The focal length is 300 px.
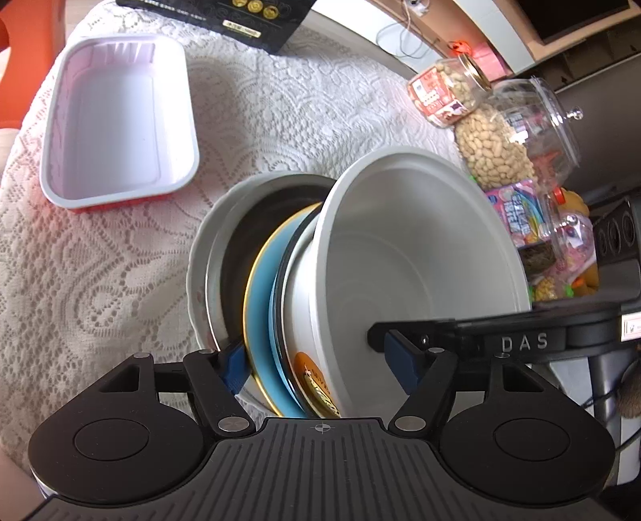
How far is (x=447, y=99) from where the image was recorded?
0.451 metres

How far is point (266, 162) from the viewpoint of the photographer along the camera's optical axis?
267 mm

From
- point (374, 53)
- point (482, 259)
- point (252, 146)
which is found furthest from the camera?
point (374, 53)

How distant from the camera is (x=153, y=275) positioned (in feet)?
0.612

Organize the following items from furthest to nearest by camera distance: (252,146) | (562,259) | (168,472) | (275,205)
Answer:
(562,259), (252,146), (275,205), (168,472)

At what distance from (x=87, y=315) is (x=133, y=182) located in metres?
0.105

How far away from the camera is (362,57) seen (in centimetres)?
44.0

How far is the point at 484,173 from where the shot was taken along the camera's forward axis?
52.6cm

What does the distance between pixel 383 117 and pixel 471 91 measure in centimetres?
21.6

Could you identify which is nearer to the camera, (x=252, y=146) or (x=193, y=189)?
(x=193, y=189)

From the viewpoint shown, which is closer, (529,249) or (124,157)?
(124,157)

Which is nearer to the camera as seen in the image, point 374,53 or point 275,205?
point 275,205

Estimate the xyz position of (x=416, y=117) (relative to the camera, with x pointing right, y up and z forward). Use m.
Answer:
(0.173, 0.268, 0.481)

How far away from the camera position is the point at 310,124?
0.315 meters

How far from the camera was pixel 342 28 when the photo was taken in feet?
4.194

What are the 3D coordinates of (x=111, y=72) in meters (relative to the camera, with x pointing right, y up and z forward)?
(-0.198, 0.181, 0.186)

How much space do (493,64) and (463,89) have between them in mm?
1728

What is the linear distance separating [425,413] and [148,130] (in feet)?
0.878

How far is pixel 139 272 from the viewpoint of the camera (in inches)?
7.12

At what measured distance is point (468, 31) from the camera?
1.443 meters

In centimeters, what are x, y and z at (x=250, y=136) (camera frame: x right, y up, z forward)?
(-6.8, 12.3, 26.5)

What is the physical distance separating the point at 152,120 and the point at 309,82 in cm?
21.5

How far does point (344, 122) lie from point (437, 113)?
0.825ft
